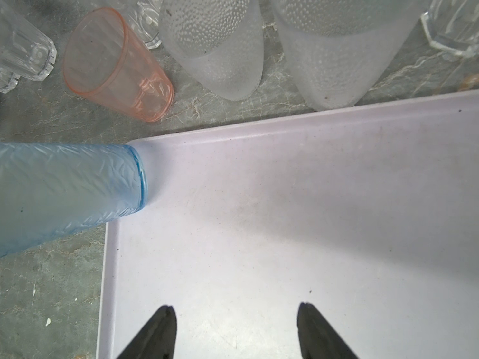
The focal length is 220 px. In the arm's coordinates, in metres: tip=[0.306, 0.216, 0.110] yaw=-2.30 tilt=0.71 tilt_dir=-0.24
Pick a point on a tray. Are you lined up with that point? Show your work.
Tray: at (378, 212)
Spot straight below the gripper: (276, 271)
Gap right in the picture ≈ 0.080 m
Gap up in the picture ≈ 0.046 m
Picture right, in the arm's axes = (cos(yaw), sin(yaw)) = (cos(-2.30), sin(-2.30)) = (-0.666, -0.746)
Picture up, in the arm's axes = (-sin(yaw), cos(yaw)) = (0.746, -0.666)
Move = gap right · picture right + gap up · picture up = 0.080 · (-0.666, -0.746) + 0.046 · (0.746, -0.666) = (-0.019, -0.090) m
Target = tip + move = (0.306, 0.216) + (-0.019, -0.090) = (0.287, 0.126) m
Length of the move = √((-0.019)² + (-0.090)²) = 0.092 m
Lined up (within 0.02 m)? 0.092 ≥ 0.02, so no
